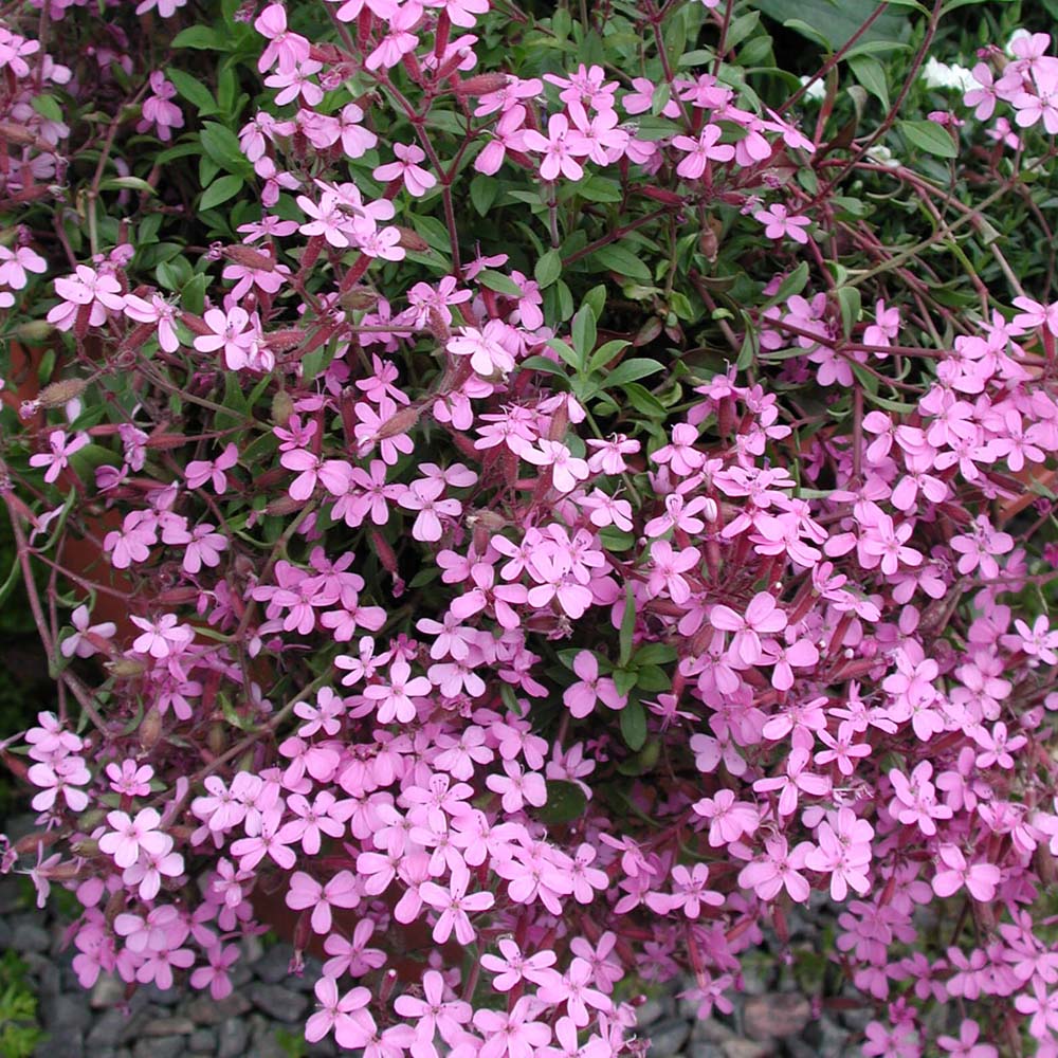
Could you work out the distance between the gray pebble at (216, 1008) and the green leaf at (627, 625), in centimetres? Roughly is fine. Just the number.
30
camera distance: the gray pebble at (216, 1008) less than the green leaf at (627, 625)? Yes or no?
no
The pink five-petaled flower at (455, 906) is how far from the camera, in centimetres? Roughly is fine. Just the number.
40
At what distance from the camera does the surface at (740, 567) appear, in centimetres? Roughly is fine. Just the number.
42
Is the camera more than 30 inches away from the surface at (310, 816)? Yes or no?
no
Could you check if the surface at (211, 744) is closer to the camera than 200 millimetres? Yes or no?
no
